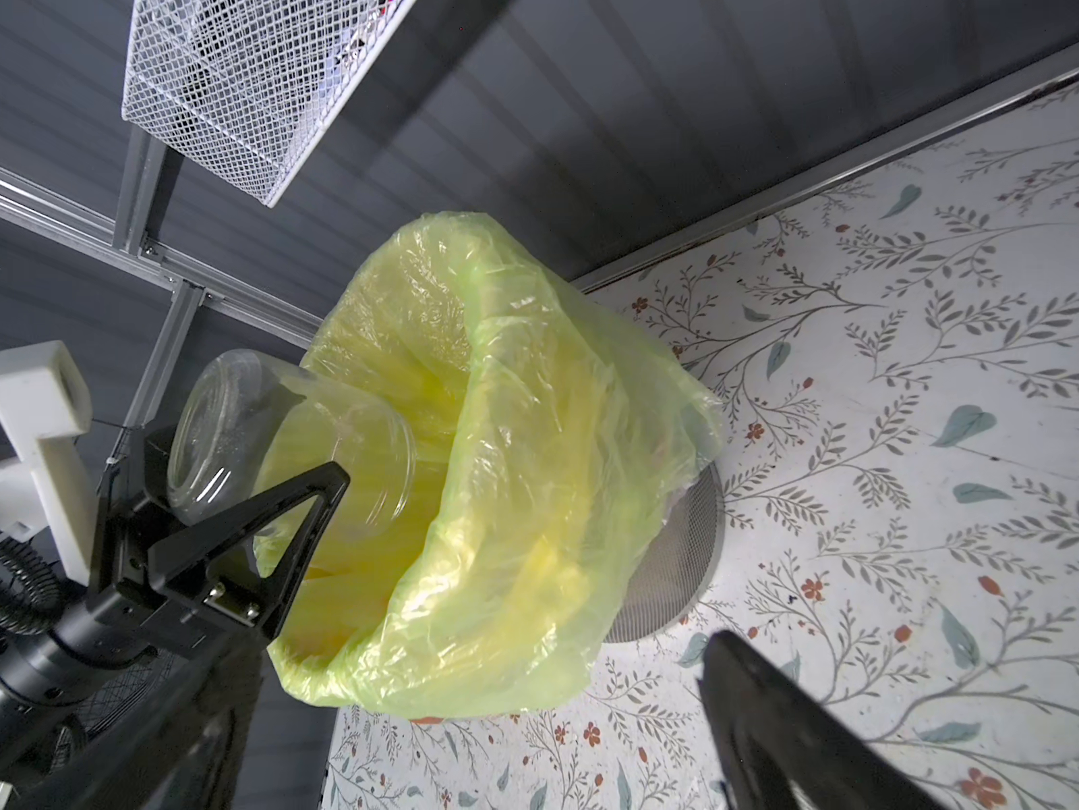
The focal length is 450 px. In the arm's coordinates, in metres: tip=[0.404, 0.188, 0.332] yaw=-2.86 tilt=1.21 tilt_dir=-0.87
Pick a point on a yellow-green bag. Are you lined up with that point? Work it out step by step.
Yellow-green bag: at (452, 617)
Spot straight below the gripper: (870, 693)
Offset right in the image ≈ -0.073 m
Offset up in the image ≈ 0.020 m
Image right, in the arm's axes = (cos(yaw), sin(yaw)) = (cos(-2.86), sin(-2.86)) = (-0.961, -0.278)
Image up, in the arm's axes = (-sin(yaw), cos(yaw)) = (0.278, -0.961)
Move = offset right × image right + offset up × image up = -0.073 × (-0.961, -0.278) + 0.020 × (0.278, -0.961) = (0.076, 0.001) m
Goal = tip + move = (0.404, 0.188) + (0.076, 0.001) = (0.480, 0.189) m
Length of the move = √(0.076² + 0.001²) = 0.076 m
Lined up (within 0.02 m)? 0.076 ≥ 0.02, so no
